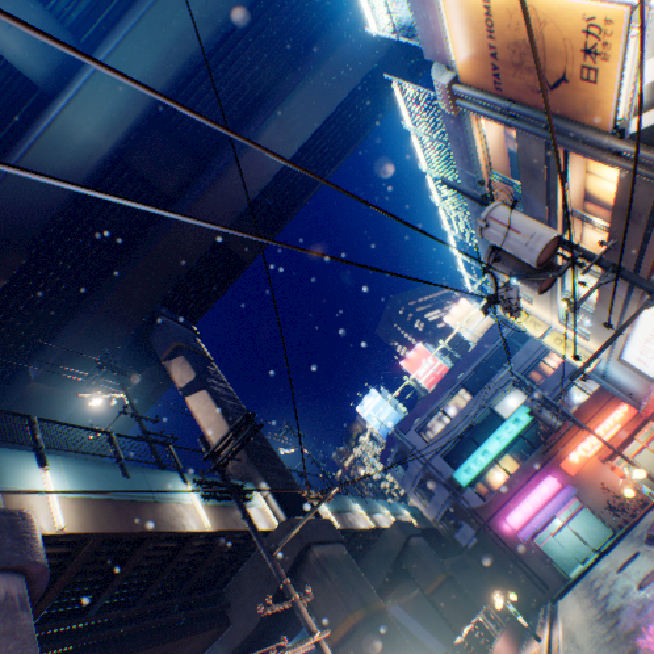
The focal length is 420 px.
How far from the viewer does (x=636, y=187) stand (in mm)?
9842

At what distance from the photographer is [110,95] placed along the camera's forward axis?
60.7ft

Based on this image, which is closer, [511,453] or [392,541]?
[392,541]

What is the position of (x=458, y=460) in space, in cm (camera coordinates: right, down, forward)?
(1056, 1072, 3256)

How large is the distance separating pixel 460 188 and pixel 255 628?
55.3 feet

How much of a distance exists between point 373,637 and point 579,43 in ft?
58.3

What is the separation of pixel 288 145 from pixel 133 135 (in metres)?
8.20

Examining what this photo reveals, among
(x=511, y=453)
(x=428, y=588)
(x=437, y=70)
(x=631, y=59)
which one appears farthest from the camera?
(x=511, y=453)

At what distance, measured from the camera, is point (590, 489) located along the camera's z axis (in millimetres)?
27598

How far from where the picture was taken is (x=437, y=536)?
44.3m

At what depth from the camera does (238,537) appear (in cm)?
1616

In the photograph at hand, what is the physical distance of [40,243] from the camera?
788 inches

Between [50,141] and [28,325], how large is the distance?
10257mm

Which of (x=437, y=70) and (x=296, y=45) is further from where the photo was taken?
(x=296, y=45)

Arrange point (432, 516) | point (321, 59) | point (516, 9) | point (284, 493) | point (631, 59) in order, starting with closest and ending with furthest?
point (631, 59), point (516, 9), point (284, 493), point (321, 59), point (432, 516)

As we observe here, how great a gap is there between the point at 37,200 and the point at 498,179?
19.0 metres

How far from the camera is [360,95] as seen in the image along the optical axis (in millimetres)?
27216

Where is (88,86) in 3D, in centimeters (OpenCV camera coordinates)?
(-956, -962, 1790)

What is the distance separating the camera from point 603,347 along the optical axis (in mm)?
8072

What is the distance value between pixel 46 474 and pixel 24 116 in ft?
51.7

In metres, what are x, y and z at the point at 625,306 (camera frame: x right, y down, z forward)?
(10.22, -0.65, 14.09)

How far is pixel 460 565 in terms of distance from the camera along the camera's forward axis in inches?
2269
